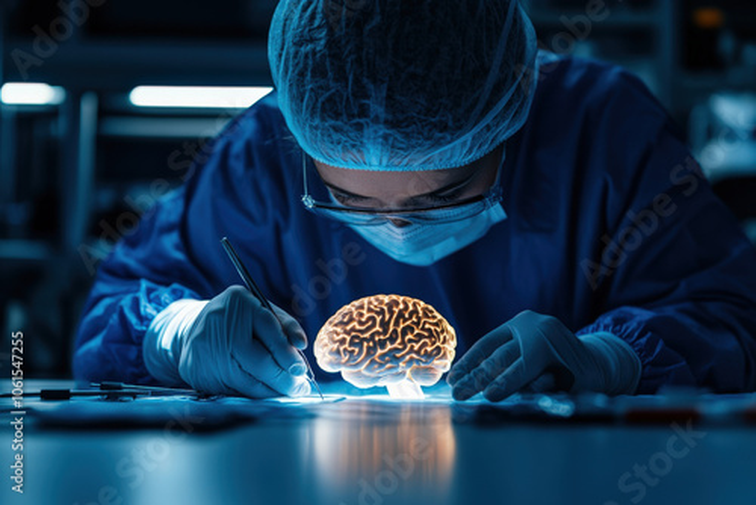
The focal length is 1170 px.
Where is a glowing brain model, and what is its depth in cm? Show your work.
Pixel: (387, 343)
Edge pixels: (315, 340), (454, 348)
Span in the image = sqrt((454 - 315)**2 + (348 - 340)**2) = 139 px
Real span ~ 10.1 cm
Depth = focal length * real span / span in the image = 1170 * 10.1 / 139 = 85.0 cm
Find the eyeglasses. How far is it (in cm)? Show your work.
Pixel: (402, 213)
Edge pixels: (306, 207), (499, 201)
Span in the image = sqrt((499 - 306)**2 + (207 - 201)**2) = 193 px
Real span ~ 14.1 cm
Depth = focal length * real span / span in the image = 1170 * 14.1 / 193 = 85.5 cm
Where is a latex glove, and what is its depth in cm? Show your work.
Pixel: (545, 362)
Edge pixels: (452, 368), (640, 360)
Span in the image = sqrt((640 - 452)**2 + (368 - 360)**2) = 188 px
Real span ~ 13.0 cm
Depth = focal length * real span / span in the image = 1170 * 13.0 / 188 = 80.9 cm
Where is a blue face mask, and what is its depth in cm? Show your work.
Pixel: (436, 235)
Edge pixels: (377, 248), (504, 212)
Span in the image = sqrt((504 - 377)**2 + (248 - 212)**2) = 132 px
Real span ~ 10.1 cm
Depth = focal length * real span / span in the image = 1170 * 10.1 / 132 = 89.5 cm
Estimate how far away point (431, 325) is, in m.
0.854
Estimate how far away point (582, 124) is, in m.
0.957
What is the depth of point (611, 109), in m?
0.952
